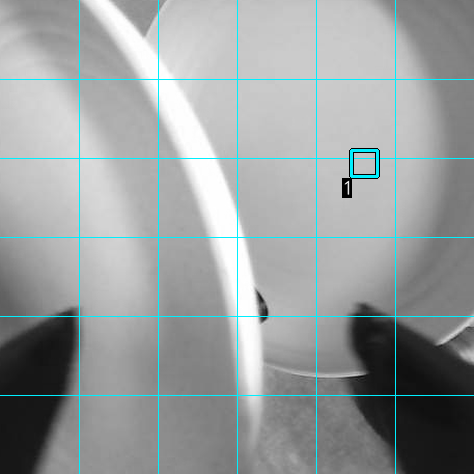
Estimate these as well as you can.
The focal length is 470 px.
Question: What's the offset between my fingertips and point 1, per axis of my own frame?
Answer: right 6.7 cm, then up 2.4 cm, then forward 9.5 cm

